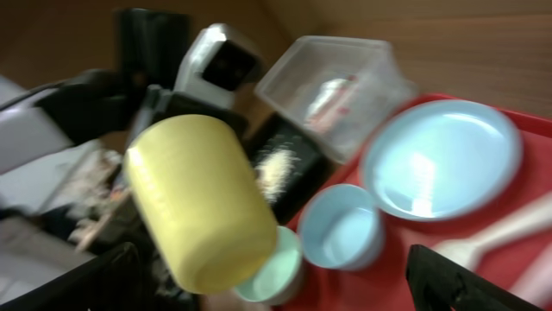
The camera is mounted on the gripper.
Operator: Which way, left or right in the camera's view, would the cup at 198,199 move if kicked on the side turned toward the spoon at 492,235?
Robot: left
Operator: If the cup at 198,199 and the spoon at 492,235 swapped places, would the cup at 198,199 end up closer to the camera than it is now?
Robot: no
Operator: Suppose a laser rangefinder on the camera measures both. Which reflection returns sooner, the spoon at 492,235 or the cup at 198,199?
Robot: the cup
